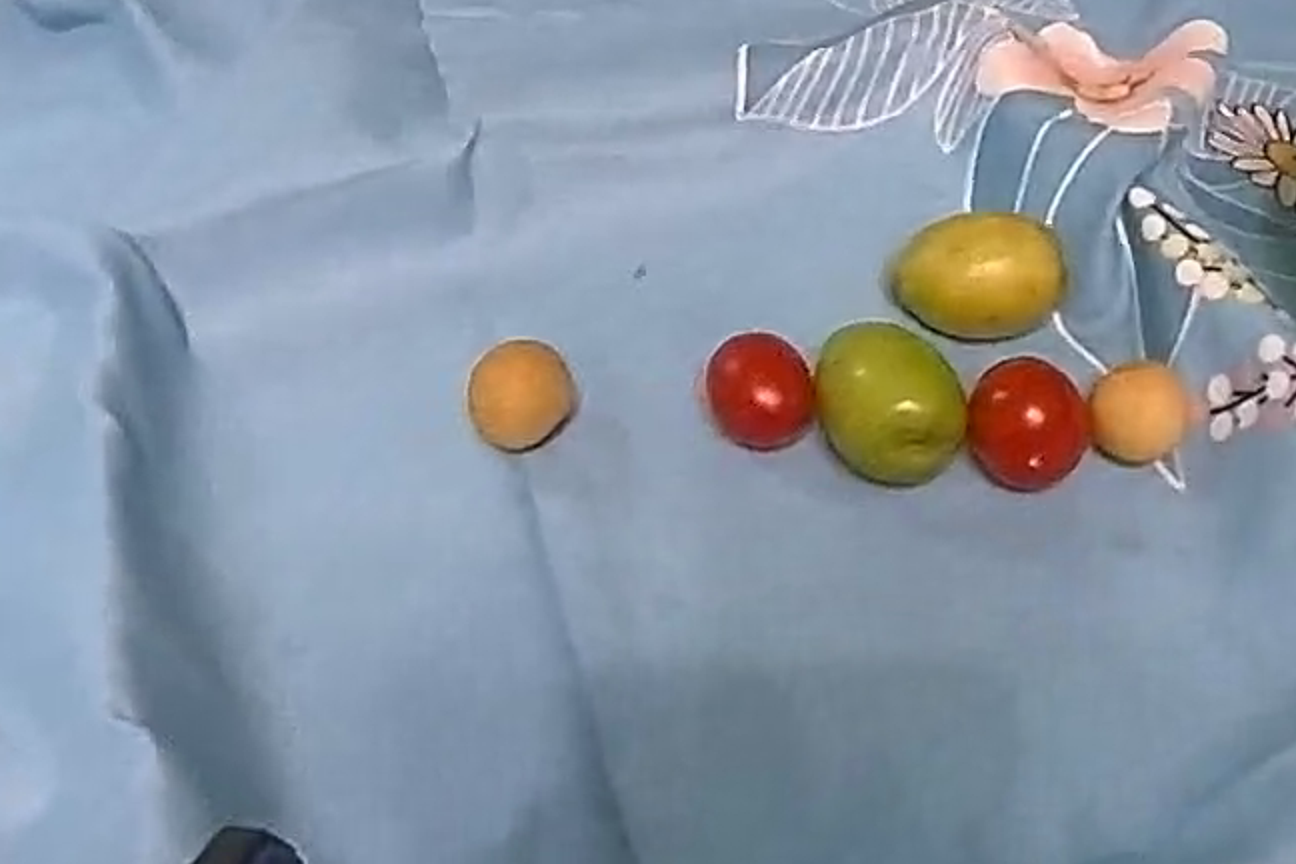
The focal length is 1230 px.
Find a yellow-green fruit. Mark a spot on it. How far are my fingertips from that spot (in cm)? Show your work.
Where the fingertips would meet: at (824, 814), depth ≈ 13.1 cm
Yellow-green fruit: at (979, 275), depth ≈ 31.3 cm
Forward = object depth - fingertip depth = 31.3 - 13.1 = 18.2 cm
Right of the fingertips ≈ 4.0 cm
Down from the fingertips ≈ -9.2 cm
Straight-line distance = sqrt(forward^2 + right^2 + down^2) = sqrt(18.2^2 + 4.0^2 + (-9.2)^2) = 20.8 cm
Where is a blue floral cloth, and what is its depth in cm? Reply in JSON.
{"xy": [425, 91], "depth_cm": 35.3}
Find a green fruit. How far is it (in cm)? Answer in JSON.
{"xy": [889, 405], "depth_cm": 28.2}
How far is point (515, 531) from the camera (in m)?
0.28
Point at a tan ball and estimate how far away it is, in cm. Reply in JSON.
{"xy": [525, 395], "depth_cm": 28.7}
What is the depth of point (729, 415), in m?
0.29
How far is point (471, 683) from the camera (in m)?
0.25
